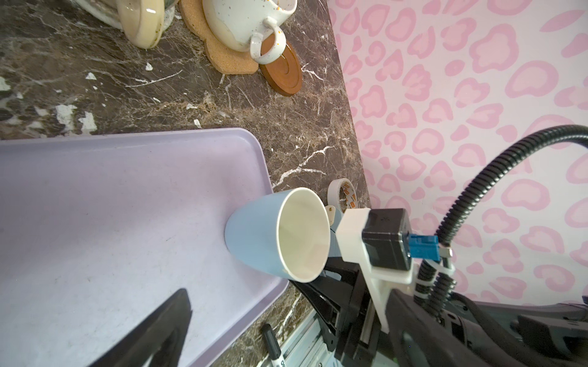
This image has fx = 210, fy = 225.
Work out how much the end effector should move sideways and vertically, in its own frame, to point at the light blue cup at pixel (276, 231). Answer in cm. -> Move the gripper 0.7 centimeters to the left and 2.5 centimeters down.
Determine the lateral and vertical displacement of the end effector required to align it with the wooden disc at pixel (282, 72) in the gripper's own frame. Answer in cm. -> The sideways and vertical offset from the gripper's axis to the wooden disc at pixel (282, 72) is 0.1 centimeters to the left and 8.9 centimeters up.
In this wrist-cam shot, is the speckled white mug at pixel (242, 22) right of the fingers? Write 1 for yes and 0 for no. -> 0
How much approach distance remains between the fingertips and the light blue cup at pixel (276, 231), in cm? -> Still 7.8 centimeters.
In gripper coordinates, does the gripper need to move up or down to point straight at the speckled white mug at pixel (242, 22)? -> Go up.
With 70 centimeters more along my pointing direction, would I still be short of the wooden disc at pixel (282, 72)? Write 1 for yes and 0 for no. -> 0
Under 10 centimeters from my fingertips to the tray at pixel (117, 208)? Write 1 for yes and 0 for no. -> 0
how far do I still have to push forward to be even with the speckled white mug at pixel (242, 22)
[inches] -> 9.3 inches ahead.
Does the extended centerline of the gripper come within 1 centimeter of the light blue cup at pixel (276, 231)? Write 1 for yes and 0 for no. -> 0
